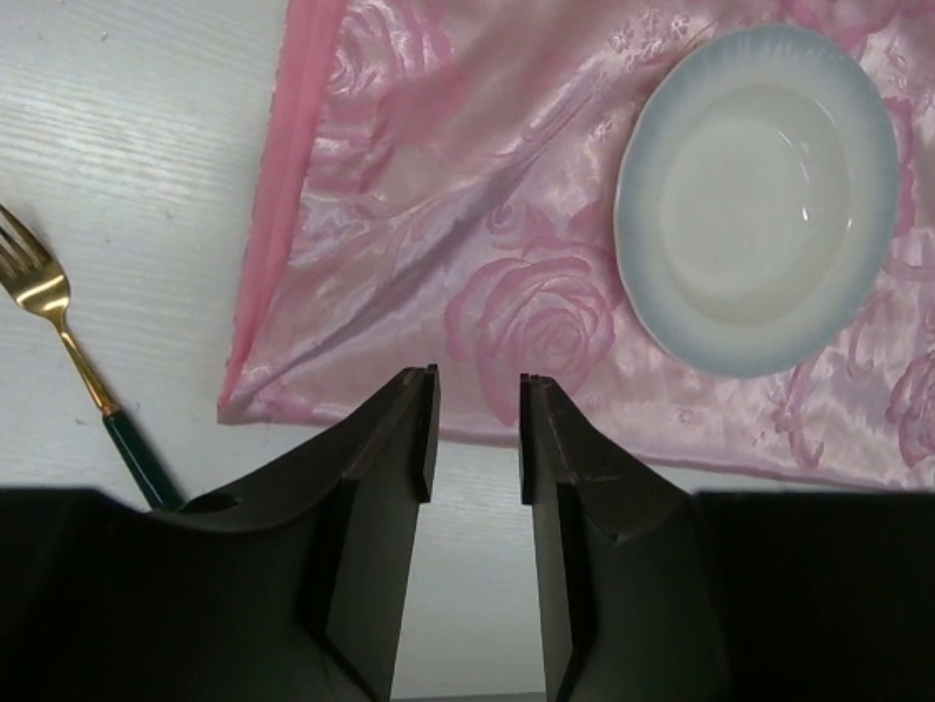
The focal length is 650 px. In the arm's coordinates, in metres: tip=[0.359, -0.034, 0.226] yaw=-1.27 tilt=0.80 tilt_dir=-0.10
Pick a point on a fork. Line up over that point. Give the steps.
Fork: pixel (63, 341)
Spot straight below the gripper: (347, 287)
Error right in the picture ≈ -0.131 m
Error up in the picture ≈ -0.023 m
Picture right, in the arm's axes = (cos(yaw), sin(yaw)) = (cos(-1.27), sin(-1.27)) = (0.296, -0.955)
Picture up, in the arm's axes = (-sin(yaw), cos(yaw)) = (0.955, 0.296)
Move = error right * picture right + error up * picture up = -0.131 * (0.296, -0.955) + (-0.023) * (0.955, 0.296) = (-0.061, 0.118) m
New position = tip + move = (0.359, -0.034) + (-0.061, 0.118) = (0.298, 0.084) m
Distance to move = sqrt((-0.061)^2 + 0.118^2) = 0.133 m
Lined up before moving (within 0.02 m)? 0.133 >= 0.02, so no
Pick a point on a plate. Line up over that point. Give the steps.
Plate: pixel (758, 216)
Spot straight below the gripper: (347, 287)
Error right in the picture ≈ 0.265 m
Error up in the picture ≈ 0.036 m
Picture right, in the arm's axes = (cos(yaw), sin(yaw)) = (cos(-1.27), sin(-1.27)) = (0.296, -0.955)
Picture up, in the arm's axes = (-sin(yaw), cos(yaw)) = (0.955, 0.296)
Move = error right * picture right + error up * picture up = 0.265 * (0.296, -0.955) + 0.036 * (0.955, 0.296) = (0.113, -0.242) m
New position = tip + move = (0.359, -0.034) + (0.113, -0.242) = (0.472, -0.276) m
Distance to move = sqrt(0.113^2 + (-0.242)^2) = 0.267 m
Lined up before moving (within 0.02 m)? 0.267 >= 0.02, so no
